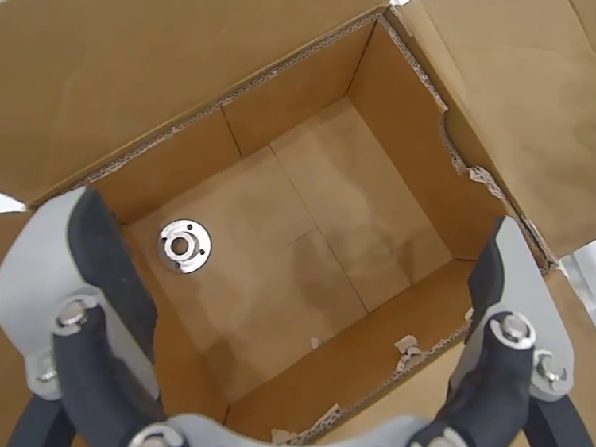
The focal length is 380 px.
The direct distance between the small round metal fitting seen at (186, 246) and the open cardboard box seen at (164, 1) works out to 272 mm.
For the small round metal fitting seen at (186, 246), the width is 51 mm.
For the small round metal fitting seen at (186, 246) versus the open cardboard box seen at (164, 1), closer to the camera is the open cardboard box.
